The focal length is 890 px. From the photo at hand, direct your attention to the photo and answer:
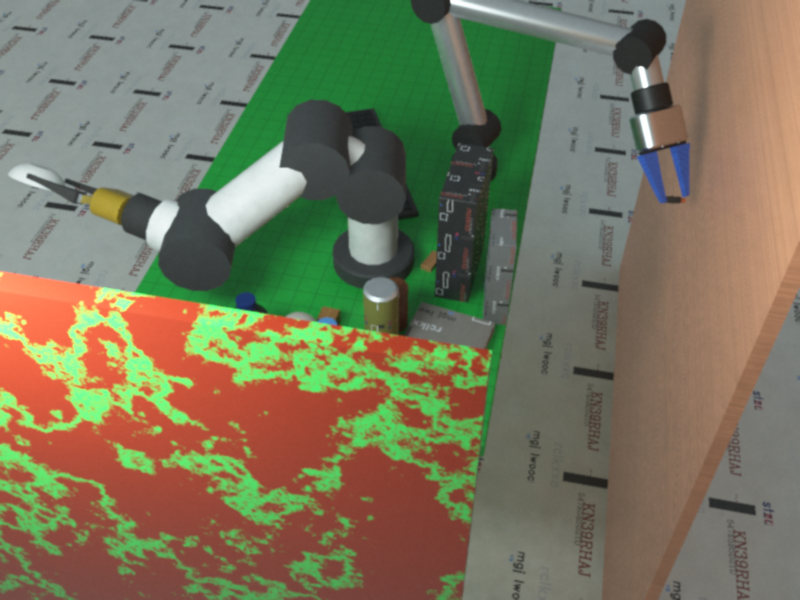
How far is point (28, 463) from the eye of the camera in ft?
2.854

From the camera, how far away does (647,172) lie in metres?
1.529

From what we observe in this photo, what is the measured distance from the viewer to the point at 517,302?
269.5 centimetres

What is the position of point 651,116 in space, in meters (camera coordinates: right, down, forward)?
(0.423, -0.309, 1.500)

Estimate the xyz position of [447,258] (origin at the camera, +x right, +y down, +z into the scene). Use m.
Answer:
(0.077, -0.067, 1.446)

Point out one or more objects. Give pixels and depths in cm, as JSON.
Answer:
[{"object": "can", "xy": [381, 305], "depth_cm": 132.8}]

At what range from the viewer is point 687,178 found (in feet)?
5.092

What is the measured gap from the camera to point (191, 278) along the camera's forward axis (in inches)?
53.43

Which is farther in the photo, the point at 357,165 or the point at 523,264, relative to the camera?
the point at 523,264

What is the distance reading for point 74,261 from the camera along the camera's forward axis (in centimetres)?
281.1

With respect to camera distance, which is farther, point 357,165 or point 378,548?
point 357,165

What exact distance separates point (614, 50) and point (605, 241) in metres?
1.434

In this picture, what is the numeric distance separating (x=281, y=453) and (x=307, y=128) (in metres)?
0.706

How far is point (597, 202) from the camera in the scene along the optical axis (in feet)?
9.960

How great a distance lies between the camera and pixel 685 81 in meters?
1.964

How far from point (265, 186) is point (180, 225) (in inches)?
5.49

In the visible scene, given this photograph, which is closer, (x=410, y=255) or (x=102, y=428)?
(x=102, y=428)

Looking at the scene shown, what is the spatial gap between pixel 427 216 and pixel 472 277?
0.711ft
